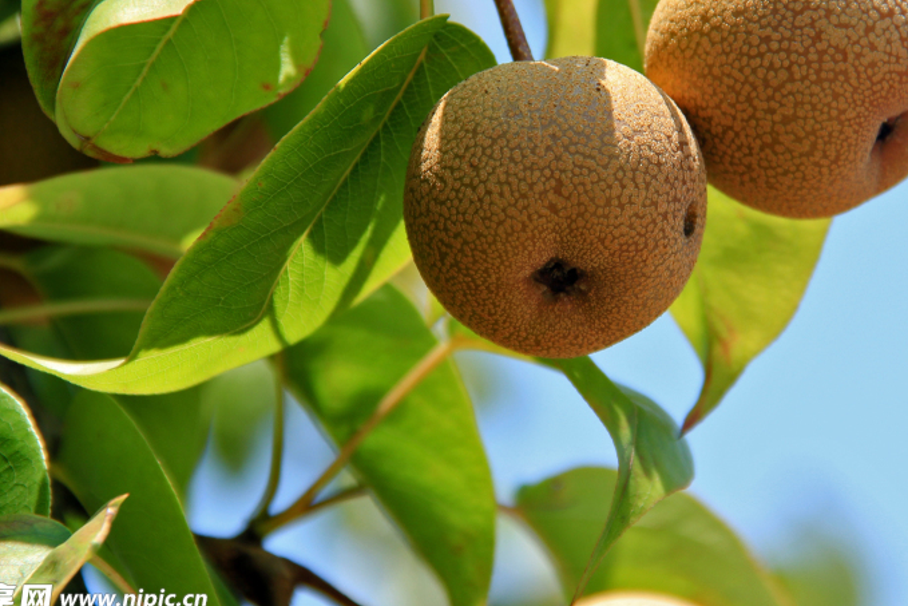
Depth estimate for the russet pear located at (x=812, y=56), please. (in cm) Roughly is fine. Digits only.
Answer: 33
